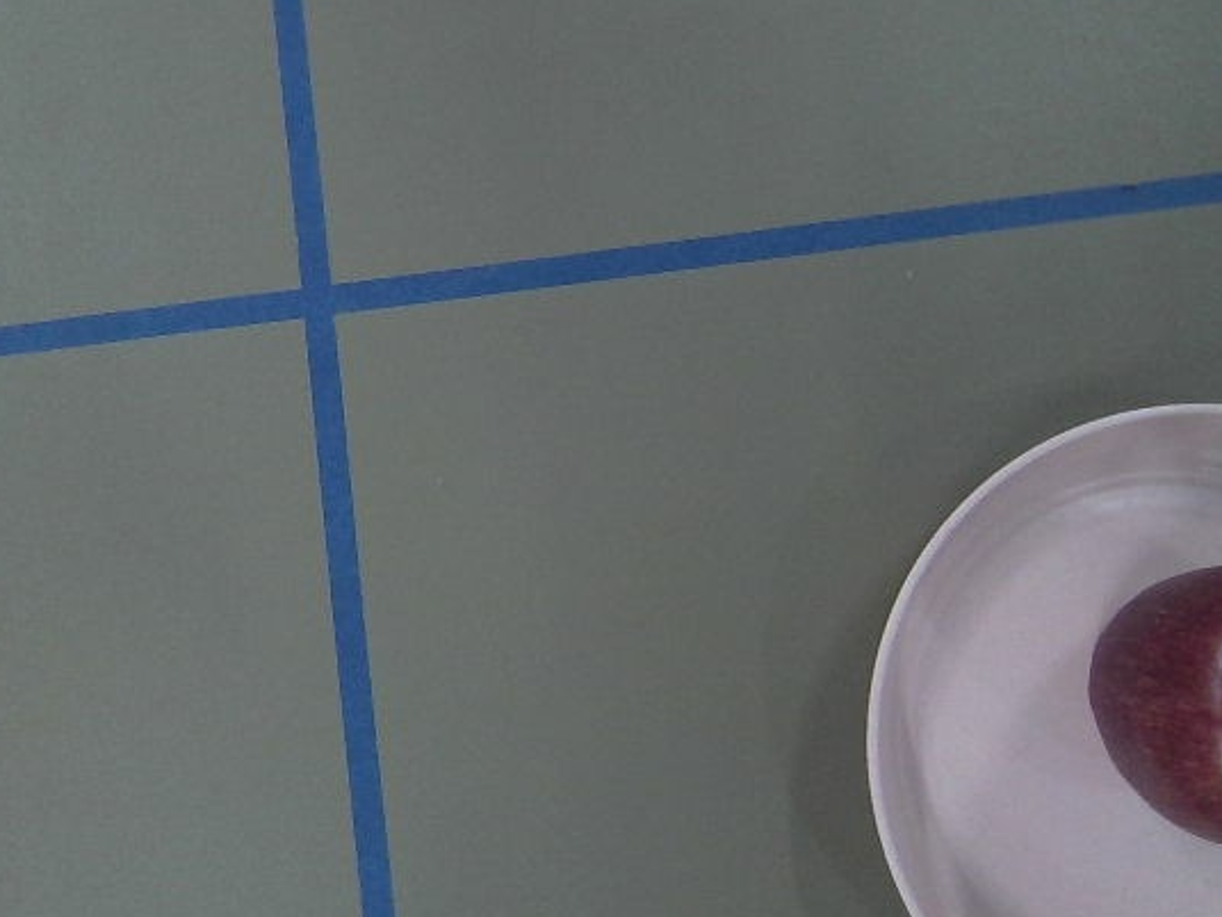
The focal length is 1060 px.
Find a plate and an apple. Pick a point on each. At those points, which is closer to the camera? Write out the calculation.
Plate: at (1058, 899), depth ~ 31.9 cm
Apple: at (1188, 655), depth ~ 27.5 cm
Compare the depths: 27.5 < 31.9
Answer: apple
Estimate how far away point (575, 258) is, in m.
0.35
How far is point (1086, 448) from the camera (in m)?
0.31
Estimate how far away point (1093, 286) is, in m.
0.34
